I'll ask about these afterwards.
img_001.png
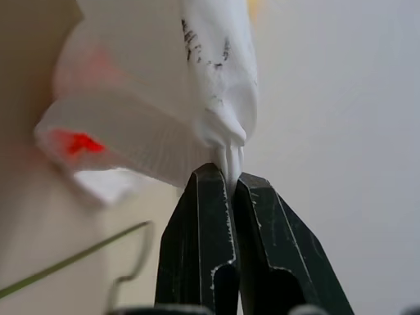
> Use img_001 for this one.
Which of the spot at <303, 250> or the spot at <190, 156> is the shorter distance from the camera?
The spot at <303, 250>
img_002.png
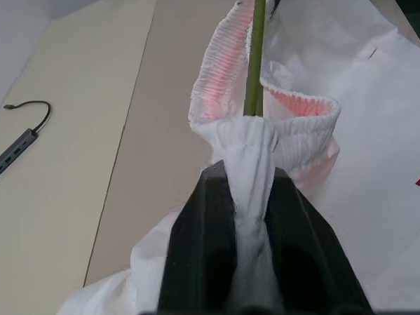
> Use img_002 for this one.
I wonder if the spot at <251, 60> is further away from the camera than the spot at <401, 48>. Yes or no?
No
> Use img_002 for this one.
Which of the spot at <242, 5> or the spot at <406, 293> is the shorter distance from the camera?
The spot at <242, 5>
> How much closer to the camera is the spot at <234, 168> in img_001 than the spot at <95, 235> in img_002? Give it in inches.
9.1 inches
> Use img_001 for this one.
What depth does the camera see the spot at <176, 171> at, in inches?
4.4 inches
